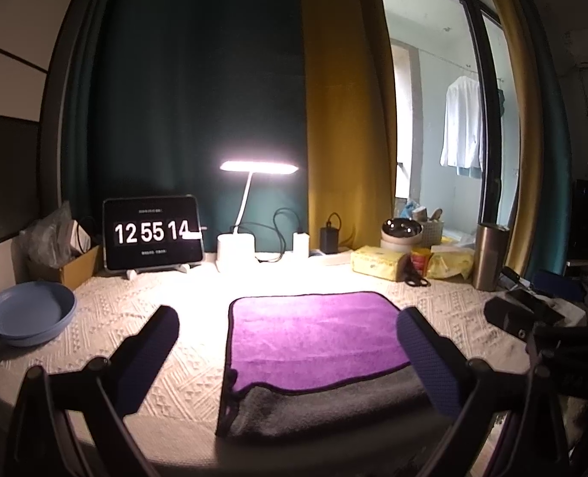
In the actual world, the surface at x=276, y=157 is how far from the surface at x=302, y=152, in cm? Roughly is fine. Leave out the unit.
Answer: 8
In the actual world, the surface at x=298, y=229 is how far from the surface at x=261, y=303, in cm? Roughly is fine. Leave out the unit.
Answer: 26
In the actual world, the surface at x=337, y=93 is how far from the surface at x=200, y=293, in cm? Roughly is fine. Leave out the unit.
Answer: 62
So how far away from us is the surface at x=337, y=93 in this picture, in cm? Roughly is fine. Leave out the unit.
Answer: 64
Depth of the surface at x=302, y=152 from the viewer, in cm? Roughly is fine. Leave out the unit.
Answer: 68
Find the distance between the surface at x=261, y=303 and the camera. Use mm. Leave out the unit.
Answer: 471
